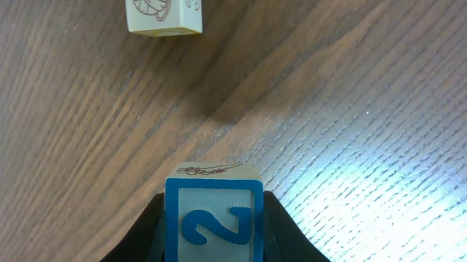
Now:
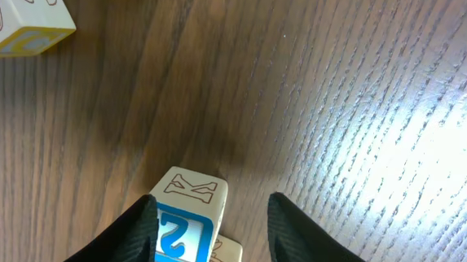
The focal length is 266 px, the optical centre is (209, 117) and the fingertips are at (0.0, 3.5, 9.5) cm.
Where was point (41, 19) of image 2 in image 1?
[189, 22]
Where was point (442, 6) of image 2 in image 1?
out of view
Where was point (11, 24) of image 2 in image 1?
[173, 21]
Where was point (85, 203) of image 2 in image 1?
[137, 167]
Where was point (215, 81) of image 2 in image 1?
[297, 121]
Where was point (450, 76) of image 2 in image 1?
out of view
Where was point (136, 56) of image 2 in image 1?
[242, 75]
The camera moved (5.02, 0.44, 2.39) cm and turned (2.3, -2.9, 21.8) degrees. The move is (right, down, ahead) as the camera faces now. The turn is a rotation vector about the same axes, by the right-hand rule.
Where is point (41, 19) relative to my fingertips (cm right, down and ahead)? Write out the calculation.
In image 1: (189, 22)
Lens distortion: small
Without the rotation = (189, 22) rotated by (-2.3, 2.9, -21.8) degrees = (171, 46)
Disparity in x = 171 - 41 = 130 px
Pixels from centre = 171 - 209 = -38 px
Depth = (focal length · move right - pixels from centre · move ahead) / disparity = (266 · 5.02 - (-38) · 2.39) / 130 = (1335.32 - (-90.82)) / 130 = 1426.14 / 130 = 11.0 cm
Right of the camera ≈ -7.1 cm
Down from the camera ≈ -4.1 cm
Offset = (right, down, depth) - fingertips = (-7.1, -4.1, 11.0) - (0.0, 3.5, 9.5) = (-7.1, -7.6, 1.5) cm
Between the fingers? no
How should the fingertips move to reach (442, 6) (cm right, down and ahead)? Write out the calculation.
In image 1: out of view, so can't triangulate
Estimated depth ≈ 9.0 cm
Right of the camera = (x - centre x) · depth / focal length = (442 - 209) · 9.0 / 266 = 7.9 cm
Down from the camera = (y - centre y) · depth / focal length = (6 - 117) · 9.0 / 266 = -3.8 cm
Offset = (right, down, depth) - fingertips = (7.9, -3.8, 9.0) - (0.0, 3.5, 9.5) = (7.9, -7.3, -0.5) cm
Between the fingers? no
